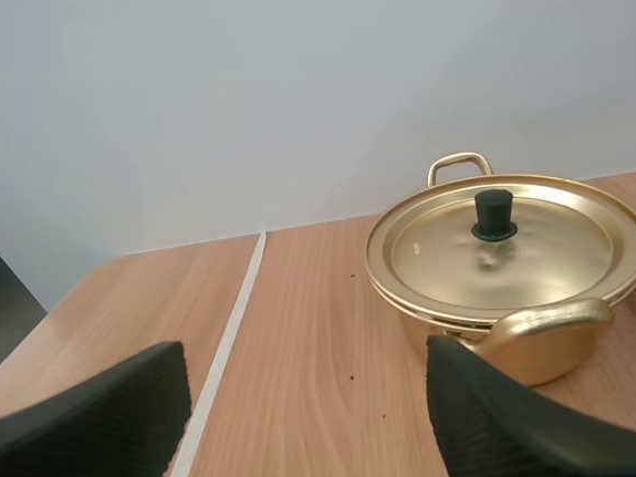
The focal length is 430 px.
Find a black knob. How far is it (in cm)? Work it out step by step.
Position in the image: (494, 204)
Edge pixels: (494, 189), (494, 241)
Span in the image = 241 - 189 = 52 px
Real span ≈ 3.2 cm
Distance = focal length × real span / span in the image = 430 × 3.2 / 52 = 26.5 cm
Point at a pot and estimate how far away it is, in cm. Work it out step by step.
Position in the image: (517, 265)
Edge pixels: (371, 232), (619, 302)
Span in the image = √((619 - 371)² + (302 - 232)²) = 258 px
Real span ≈ 16.0 cm
Distance = focal length × real span / span in the image = 430 × 16.0 / 258 = 26.7 cm
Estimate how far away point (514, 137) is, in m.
0.446
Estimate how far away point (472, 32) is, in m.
0.392
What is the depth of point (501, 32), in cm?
39.2
